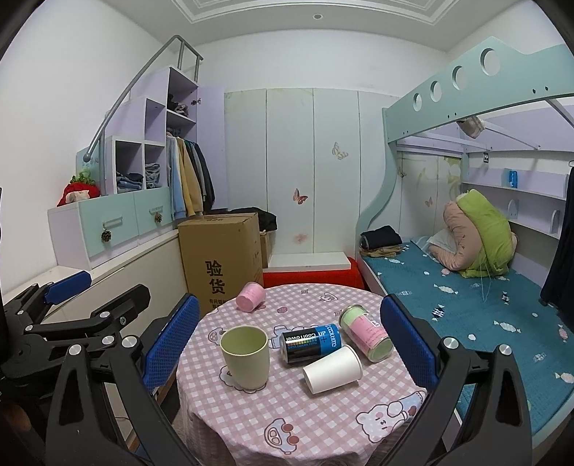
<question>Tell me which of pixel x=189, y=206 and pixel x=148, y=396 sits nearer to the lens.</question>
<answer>pixel x=148, y=396</answer>
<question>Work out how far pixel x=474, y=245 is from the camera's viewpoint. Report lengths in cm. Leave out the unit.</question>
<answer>111</answer>
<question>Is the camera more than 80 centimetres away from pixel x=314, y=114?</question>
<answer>Yes.</answer>
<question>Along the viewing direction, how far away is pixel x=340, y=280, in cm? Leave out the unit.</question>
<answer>163</answer>
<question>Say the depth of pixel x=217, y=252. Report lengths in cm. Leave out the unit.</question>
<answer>125</answer>
